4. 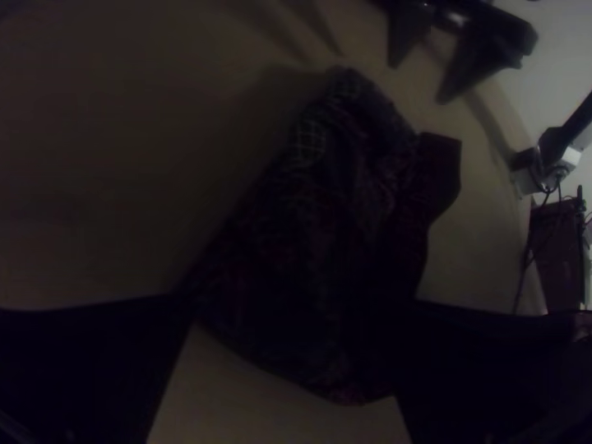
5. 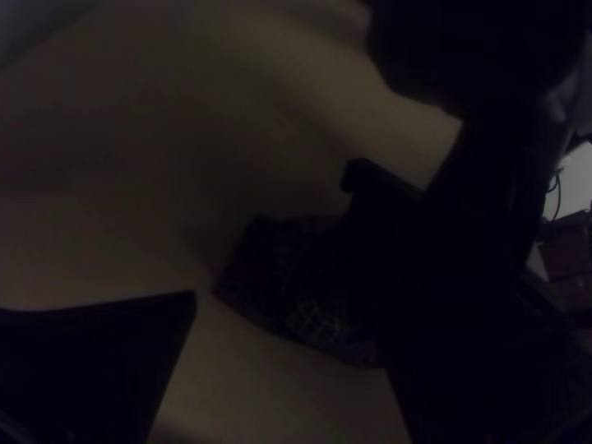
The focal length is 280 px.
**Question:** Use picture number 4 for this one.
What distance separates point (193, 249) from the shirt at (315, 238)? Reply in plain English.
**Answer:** Measured point to point, point (193, 249) and the shirt at (315, 238) are 7.8 centimetres apart.

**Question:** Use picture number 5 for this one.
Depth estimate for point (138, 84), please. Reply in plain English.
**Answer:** From the lens, point (138, 84) is about 24.8 centimetres away.

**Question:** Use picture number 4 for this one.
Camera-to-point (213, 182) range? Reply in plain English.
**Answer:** The camera sees point (213, 182) at a depth of 18.7 centimetres.

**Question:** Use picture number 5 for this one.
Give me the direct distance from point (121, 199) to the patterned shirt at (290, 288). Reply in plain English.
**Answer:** From point (121, 199) to the patterned shirt at (290, 288) it is 16.5 centimetres.

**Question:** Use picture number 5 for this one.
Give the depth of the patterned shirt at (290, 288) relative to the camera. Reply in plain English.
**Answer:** From the lens, the patterned shirt at (290, 288) is about 19.4 centimetres away.

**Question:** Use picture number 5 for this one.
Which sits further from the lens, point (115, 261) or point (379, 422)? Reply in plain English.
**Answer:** For point (379, 422) versus point (115, 261), the deeper object is point (379, 422).

